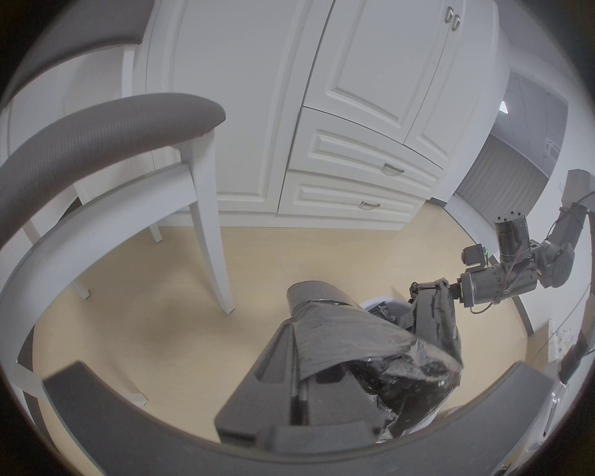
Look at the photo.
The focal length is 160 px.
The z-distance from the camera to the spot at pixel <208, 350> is 30.8 centimeters.
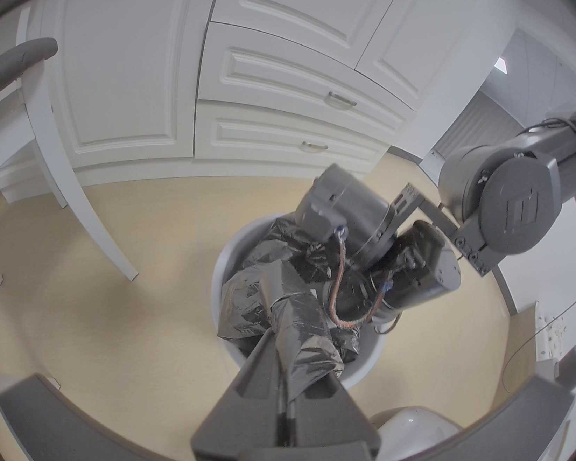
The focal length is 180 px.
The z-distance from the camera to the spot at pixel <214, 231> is 47.5 centimeters.
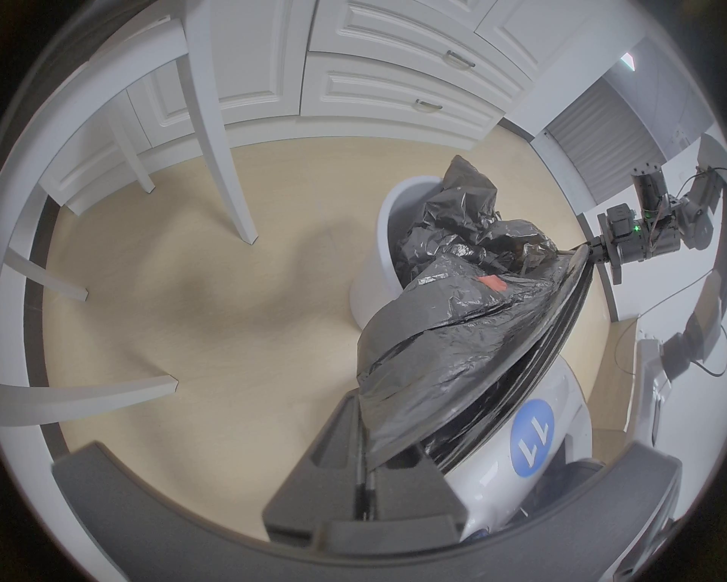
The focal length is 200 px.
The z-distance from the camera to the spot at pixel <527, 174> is 98.0 centimeters.
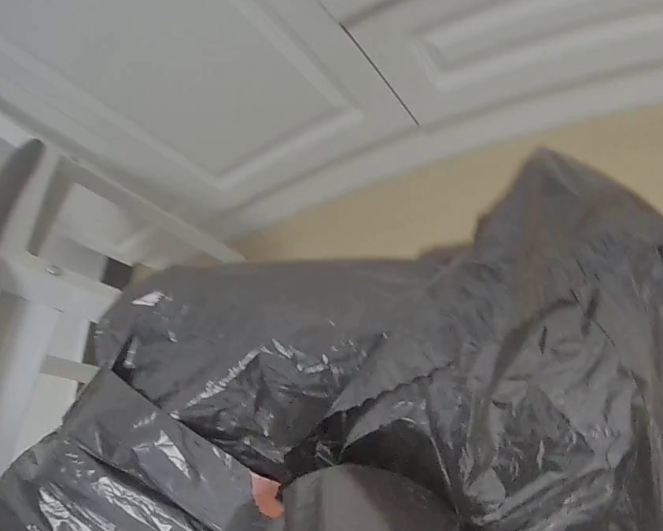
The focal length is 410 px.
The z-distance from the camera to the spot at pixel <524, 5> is 35.2 centimeters.
